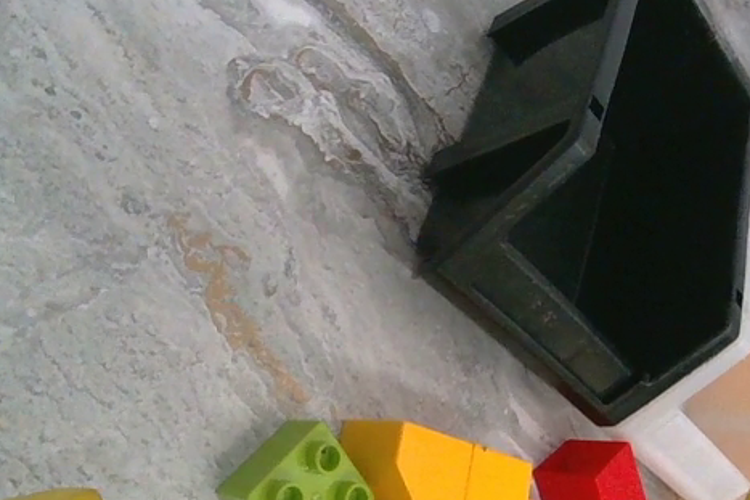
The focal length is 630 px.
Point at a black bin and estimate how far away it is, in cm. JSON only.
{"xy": [585, 229], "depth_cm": 32.7}
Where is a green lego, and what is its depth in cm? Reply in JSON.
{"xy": [296, 495], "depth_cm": 17.3}
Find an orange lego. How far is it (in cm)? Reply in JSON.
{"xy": [413, 467], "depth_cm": 19.0}
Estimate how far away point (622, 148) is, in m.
0.35
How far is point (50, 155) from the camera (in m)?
0.16
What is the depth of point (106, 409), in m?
0.16
